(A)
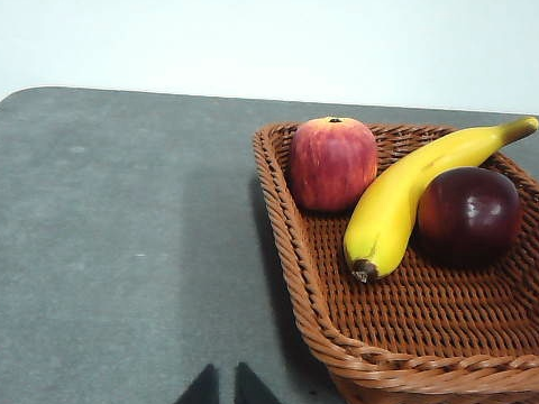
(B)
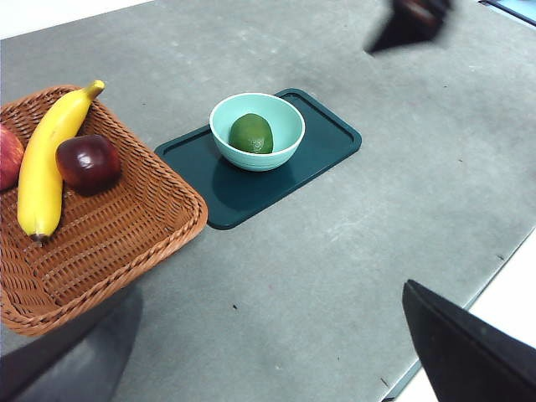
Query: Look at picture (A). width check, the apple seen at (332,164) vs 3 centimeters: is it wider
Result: yes
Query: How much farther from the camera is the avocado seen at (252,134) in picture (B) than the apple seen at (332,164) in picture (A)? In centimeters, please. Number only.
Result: 11.0
